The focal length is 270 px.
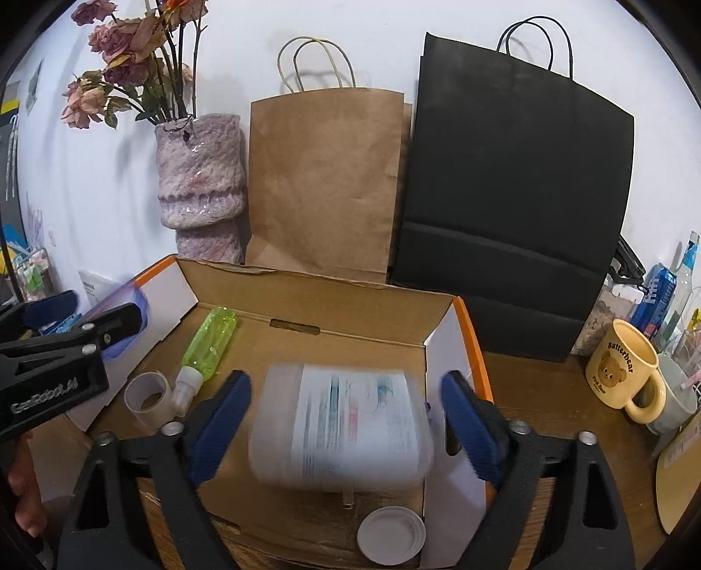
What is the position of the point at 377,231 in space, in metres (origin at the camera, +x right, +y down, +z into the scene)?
(0.033, -0.072, 0.287)

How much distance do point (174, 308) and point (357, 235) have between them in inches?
8.94

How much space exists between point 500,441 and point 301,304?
233 mm

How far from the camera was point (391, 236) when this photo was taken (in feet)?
0.949

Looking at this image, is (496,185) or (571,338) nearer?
(496,185)

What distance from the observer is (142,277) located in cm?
22.3

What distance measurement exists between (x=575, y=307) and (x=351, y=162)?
301 millimetres

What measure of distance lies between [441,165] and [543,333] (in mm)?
216

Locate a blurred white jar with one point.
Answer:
(342,430)

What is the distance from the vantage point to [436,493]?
13.1cm

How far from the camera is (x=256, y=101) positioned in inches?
10.58

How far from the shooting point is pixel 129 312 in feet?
0.354

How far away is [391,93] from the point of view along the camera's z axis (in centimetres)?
22.4

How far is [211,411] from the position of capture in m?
0.078

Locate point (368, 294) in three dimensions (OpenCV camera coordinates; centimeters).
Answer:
(2.0, -0.3, 25.1)

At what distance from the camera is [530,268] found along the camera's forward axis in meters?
0.224

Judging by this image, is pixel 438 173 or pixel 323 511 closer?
pixel 323 511

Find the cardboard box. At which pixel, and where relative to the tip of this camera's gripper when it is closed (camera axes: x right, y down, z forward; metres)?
(333,303), offset (-0.015, -0.031, 0.136)
